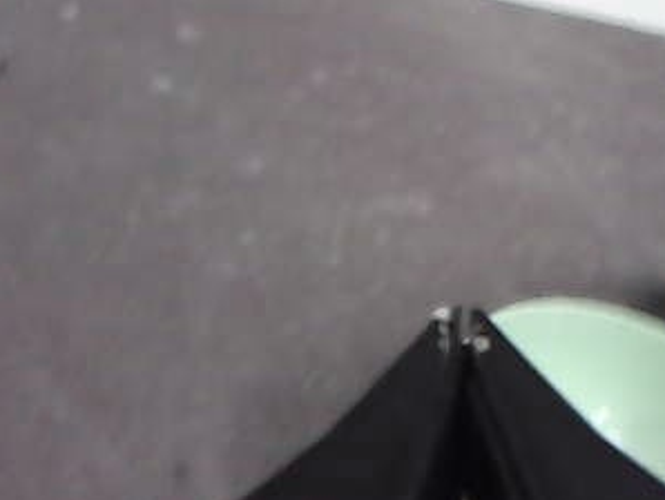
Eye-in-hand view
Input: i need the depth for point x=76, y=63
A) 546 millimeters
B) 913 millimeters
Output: A
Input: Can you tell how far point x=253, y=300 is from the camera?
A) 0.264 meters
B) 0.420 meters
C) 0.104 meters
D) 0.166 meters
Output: B
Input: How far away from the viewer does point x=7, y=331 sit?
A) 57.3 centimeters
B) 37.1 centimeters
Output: B
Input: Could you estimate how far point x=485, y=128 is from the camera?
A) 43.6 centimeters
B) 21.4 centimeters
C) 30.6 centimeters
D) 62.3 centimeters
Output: D
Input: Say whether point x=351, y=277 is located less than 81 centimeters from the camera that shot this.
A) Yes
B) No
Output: A
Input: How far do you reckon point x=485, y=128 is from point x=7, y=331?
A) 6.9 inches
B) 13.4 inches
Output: B
